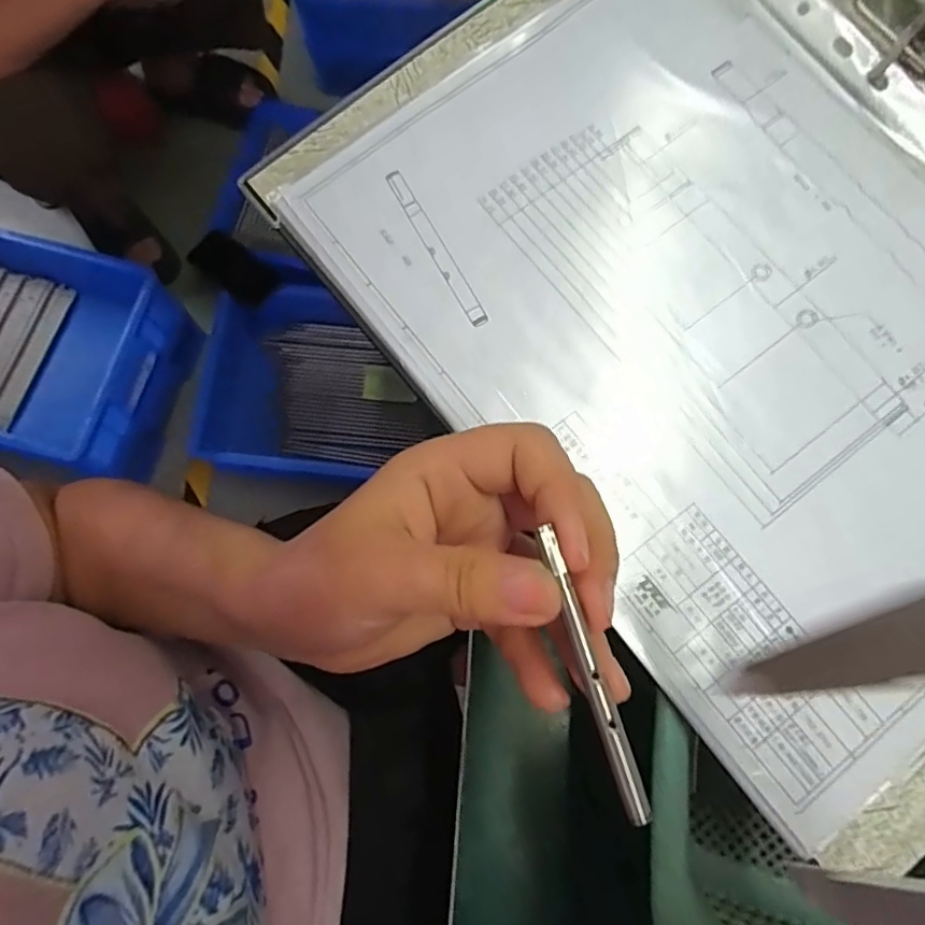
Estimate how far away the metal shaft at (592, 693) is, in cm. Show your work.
Endpoints: (543, 526), (644, 827)
Real size ~ 8.4 cm
Apparent size = sqrt((644 - 543)**2 + (827 - 526)**2) = 317 px
Focal length ~ 640 px
Distance = focal length * real size / apparent size = 640 * 8.4 / 317 = 17.0 cm
